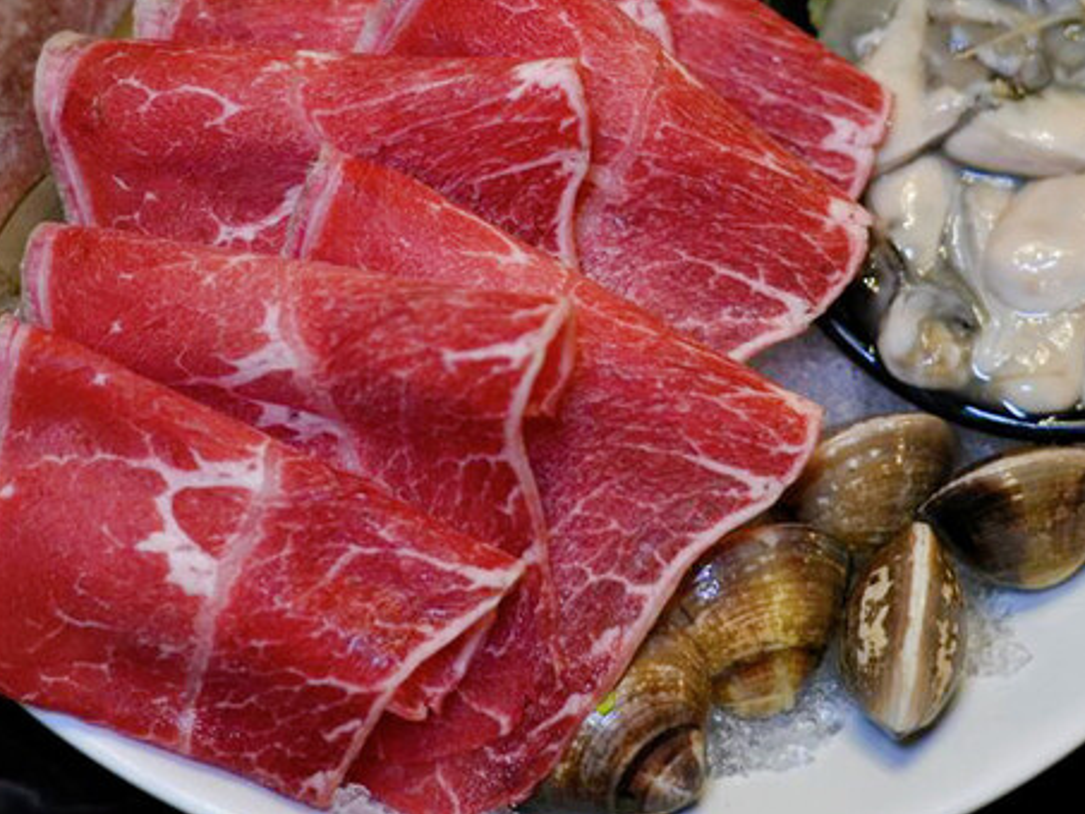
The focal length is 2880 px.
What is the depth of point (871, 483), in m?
0.554
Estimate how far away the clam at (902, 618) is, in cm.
55.4
